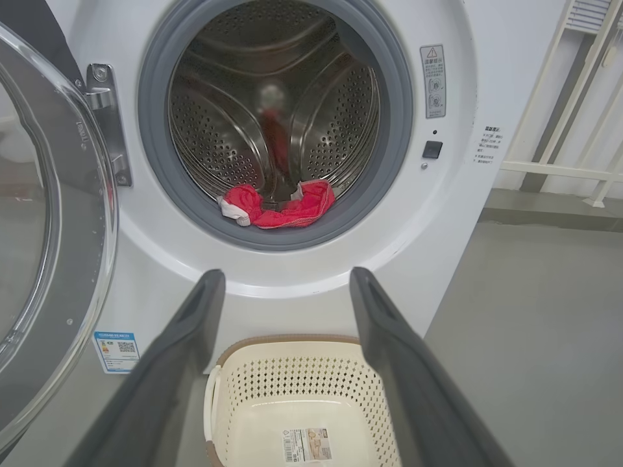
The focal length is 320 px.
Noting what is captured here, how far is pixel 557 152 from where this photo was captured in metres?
1.60

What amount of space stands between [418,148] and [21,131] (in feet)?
1.38

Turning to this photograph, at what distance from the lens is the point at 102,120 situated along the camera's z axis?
0.35m

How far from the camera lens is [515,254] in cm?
124.2

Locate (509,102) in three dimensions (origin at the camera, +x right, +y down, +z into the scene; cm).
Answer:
(23.8, -15.8, 39.9)

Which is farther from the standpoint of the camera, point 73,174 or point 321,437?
point 321,437

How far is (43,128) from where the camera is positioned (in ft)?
0.71

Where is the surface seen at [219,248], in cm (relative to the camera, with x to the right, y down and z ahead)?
(-13.8, 2.3, 46.5)

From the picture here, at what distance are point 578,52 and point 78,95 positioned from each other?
1918mm

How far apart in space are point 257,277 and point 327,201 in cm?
16.4

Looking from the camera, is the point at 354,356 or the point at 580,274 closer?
the point at 354,356

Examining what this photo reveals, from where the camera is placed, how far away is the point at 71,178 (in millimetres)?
242

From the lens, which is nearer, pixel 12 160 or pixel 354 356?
pixel 12 160

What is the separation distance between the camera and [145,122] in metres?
0.36

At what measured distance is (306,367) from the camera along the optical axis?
0.57m

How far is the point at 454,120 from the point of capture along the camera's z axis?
41.8 cm

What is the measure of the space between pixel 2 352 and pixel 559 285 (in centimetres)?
138.6

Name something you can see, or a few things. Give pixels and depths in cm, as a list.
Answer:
- white washing machine (461,195): 45.3 cm
- cream basket (299,396): 58.2 cm
